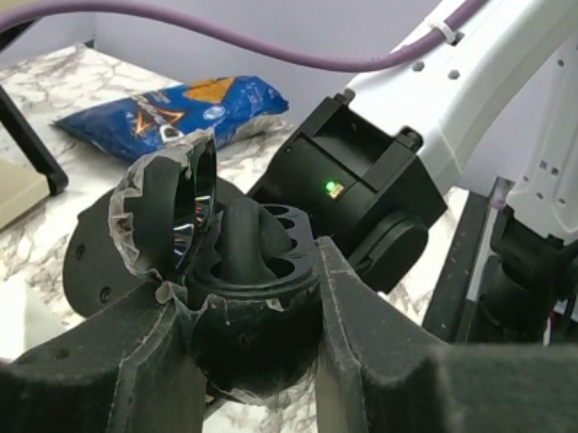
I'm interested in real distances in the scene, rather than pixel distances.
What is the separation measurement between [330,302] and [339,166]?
17.5cm

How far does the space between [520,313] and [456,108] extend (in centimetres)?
35.4

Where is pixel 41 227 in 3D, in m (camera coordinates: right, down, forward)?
(-0.254, 0.011, 0.583)

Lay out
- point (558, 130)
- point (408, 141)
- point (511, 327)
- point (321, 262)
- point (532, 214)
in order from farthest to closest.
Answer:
1. point (511, 327)
2. point (532, 214)
3. point (558, 130)
4. point (408, 141)
5. point (321, 262)

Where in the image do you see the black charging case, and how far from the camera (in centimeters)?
(254, 316), 8.9 centimeters

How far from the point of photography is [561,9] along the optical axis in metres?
0.28

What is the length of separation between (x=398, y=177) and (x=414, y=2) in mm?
592

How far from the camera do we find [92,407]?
0.05 m

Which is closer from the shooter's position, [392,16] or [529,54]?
[529,54]

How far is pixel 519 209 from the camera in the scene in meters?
0.49

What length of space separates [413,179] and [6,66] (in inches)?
31.68

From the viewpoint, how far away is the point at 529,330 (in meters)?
0.57

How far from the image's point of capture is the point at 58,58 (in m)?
0.92

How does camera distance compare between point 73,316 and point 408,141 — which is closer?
point 408,141

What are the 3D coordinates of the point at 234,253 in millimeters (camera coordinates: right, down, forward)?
(-9, 6, 100)

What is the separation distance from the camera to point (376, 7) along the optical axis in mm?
786

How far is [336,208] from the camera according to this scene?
10.26 inches

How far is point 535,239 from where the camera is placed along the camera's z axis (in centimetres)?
49.2
